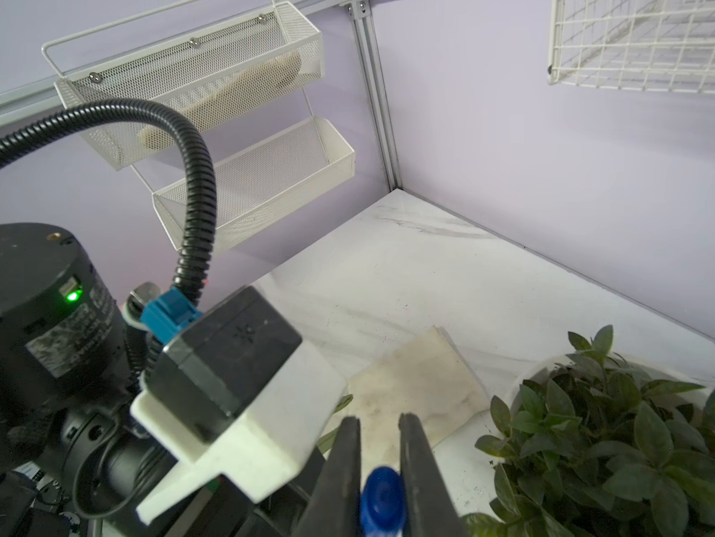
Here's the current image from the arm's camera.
- farthest of the spot at pixel (443, 53) and the spot at pixel (409, 119): The spot at pixel (409, 119).
- more distant: the spot at pixel (540, 296) or the spot at pixel (281, 126): The spot at pixel (281, 126).
- the spot at pixel (462, 518) z distance from camera: 6.7 in.
- sensor-to-spot at pixel (533, 30) distance: 13.8 in.
- the spot at pixel (462, 518) to the spot at pixel (409, 119) straight line: 25.0 in.
